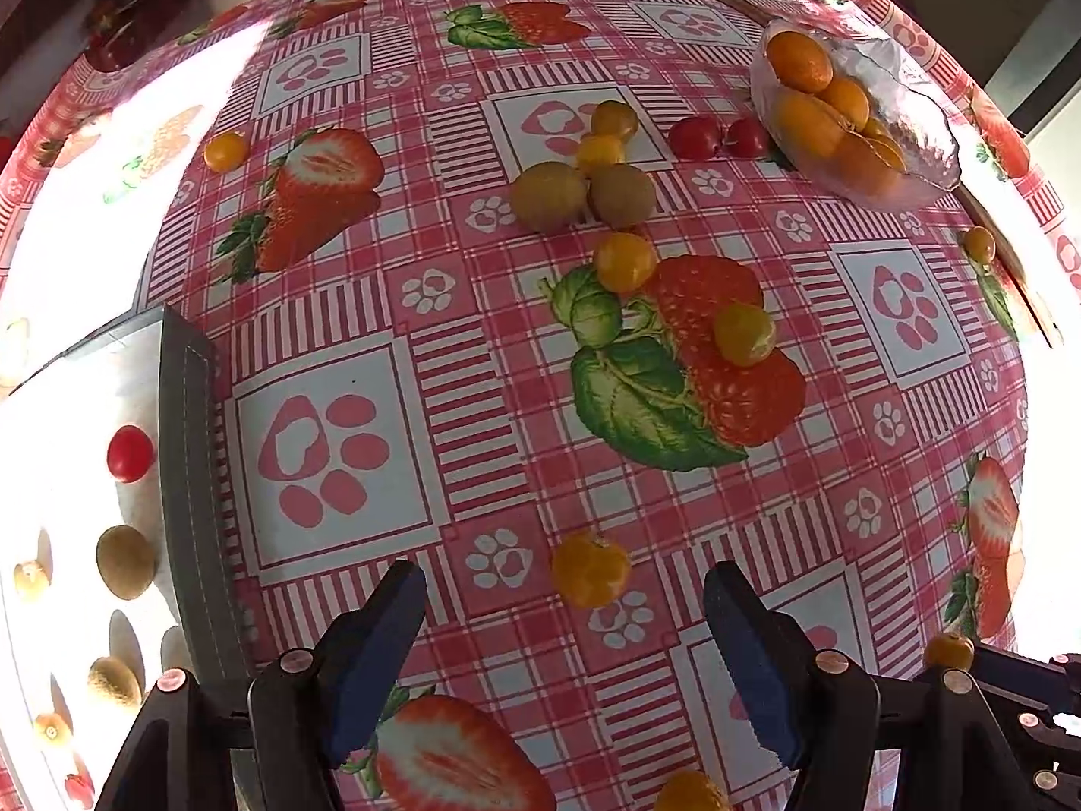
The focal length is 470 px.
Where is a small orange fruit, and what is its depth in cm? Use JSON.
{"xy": [590, 567], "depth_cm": 12.6}
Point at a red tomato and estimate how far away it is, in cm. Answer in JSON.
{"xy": [695, 139], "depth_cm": 16.5}
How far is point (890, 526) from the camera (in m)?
0.15
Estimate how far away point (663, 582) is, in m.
0.14
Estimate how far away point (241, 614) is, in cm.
12.3
